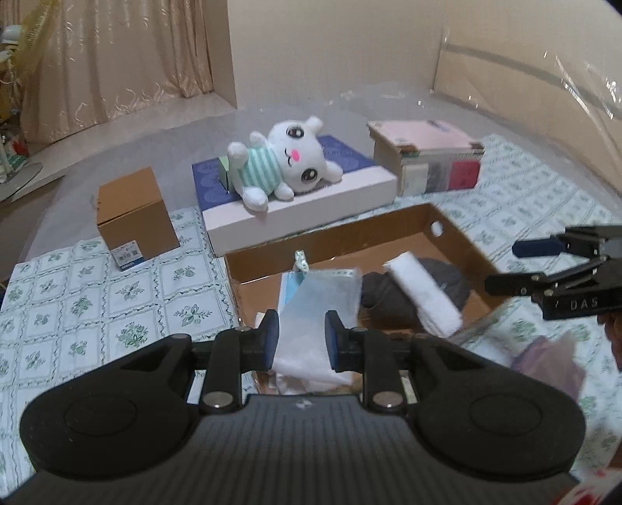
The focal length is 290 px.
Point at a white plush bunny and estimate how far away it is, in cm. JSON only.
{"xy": [286, 164], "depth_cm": 43.9}
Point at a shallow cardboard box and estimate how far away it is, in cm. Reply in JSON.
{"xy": [364, 244], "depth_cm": 44.7}
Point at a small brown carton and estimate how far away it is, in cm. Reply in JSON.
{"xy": [135, 227], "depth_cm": 41.3}
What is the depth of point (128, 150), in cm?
88.1
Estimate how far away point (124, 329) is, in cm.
34.7
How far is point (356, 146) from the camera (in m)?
0.762
